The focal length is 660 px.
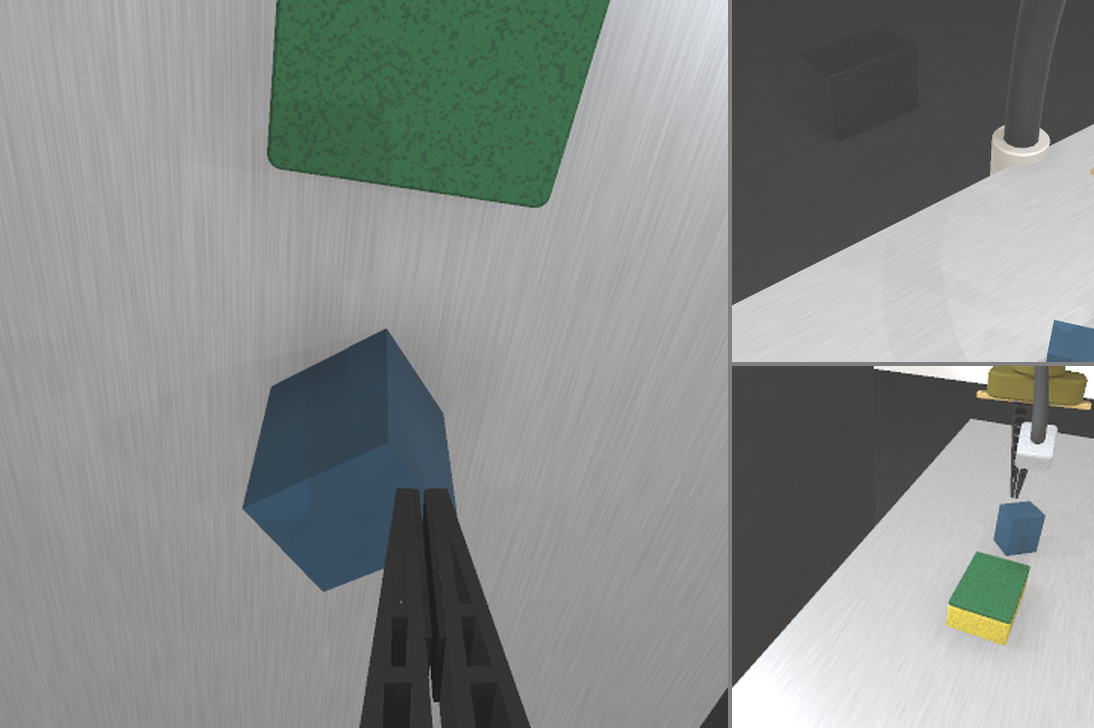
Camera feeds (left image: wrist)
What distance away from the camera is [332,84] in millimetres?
155

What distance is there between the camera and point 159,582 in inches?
12.43

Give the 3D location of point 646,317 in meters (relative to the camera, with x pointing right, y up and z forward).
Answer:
(0.100, 0.016, 0.233)

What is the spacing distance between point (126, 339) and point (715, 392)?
0.22 metres

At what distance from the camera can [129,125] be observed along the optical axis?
20.1 cm

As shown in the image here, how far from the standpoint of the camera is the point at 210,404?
0.844 ft

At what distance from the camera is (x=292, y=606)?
323mm

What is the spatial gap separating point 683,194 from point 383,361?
0.359 ft

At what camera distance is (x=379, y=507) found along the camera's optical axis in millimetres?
198

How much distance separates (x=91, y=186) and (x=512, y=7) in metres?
0.14

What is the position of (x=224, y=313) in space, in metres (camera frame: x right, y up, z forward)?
(-0.049, 0.018, 0.235)

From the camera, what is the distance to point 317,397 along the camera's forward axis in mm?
225

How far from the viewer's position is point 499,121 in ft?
0.52

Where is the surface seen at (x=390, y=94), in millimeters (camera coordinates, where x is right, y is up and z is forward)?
(6, 63, 156)

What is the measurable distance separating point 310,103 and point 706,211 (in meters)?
0.14

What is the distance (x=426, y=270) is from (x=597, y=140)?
0.07 metres

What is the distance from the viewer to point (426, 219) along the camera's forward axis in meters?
0.21
